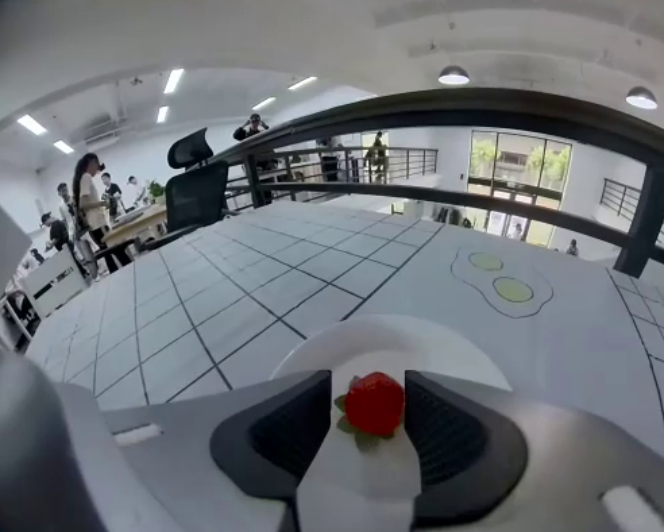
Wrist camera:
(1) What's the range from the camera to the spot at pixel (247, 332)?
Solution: about 18.1 centimetres
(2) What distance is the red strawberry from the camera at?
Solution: about 9.2 centimetres
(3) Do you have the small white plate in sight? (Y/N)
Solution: Y
